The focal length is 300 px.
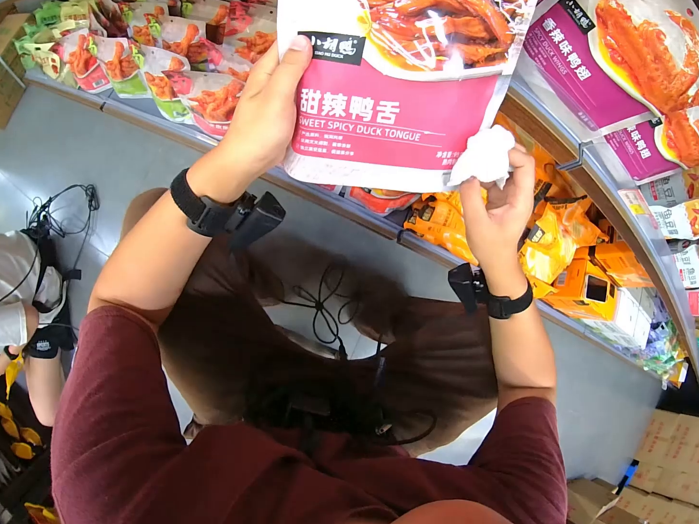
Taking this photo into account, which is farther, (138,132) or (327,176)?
(138,132)

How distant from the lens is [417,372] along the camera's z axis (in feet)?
1.376

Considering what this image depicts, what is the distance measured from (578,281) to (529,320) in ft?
2.069

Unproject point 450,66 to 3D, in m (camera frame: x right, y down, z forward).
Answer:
(0.074, -0.146, 0.175)

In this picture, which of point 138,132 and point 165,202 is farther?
point 138,132

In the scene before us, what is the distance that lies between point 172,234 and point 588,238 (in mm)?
912

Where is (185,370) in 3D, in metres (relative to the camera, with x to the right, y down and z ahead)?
(-0.223, 0.147, 0.335)

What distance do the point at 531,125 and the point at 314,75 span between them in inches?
9.20

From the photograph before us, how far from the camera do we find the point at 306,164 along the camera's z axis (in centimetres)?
23.6

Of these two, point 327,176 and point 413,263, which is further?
point 413,263

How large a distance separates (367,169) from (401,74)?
0.288 ft

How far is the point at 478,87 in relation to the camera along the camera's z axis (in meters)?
0.196

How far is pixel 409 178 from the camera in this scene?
251 millimetres

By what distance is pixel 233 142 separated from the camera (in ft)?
0.645

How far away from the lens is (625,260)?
598 millimetres

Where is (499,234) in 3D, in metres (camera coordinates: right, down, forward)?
(0.141, -0.025, 0.252)

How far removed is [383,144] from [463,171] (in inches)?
3.06

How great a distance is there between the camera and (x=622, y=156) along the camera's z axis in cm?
22.3

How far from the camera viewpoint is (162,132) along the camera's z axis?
66.0 cm

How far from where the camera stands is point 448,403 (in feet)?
1.265

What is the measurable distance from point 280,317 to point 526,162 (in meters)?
0.775
